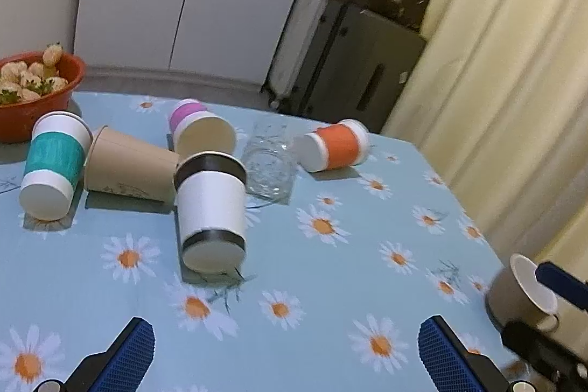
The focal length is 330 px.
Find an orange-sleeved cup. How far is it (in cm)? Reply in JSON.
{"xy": [333, 146], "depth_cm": 44.2}
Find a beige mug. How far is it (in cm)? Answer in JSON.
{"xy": [522, 299], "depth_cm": 33.1}
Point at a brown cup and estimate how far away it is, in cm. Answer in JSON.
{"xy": [128, 167], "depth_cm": 28.8}
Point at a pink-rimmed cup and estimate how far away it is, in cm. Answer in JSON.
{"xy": [201, 130], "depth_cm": 35.0}
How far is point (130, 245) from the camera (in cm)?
28.3
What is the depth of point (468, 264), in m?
0.447
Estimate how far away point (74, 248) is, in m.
0.256
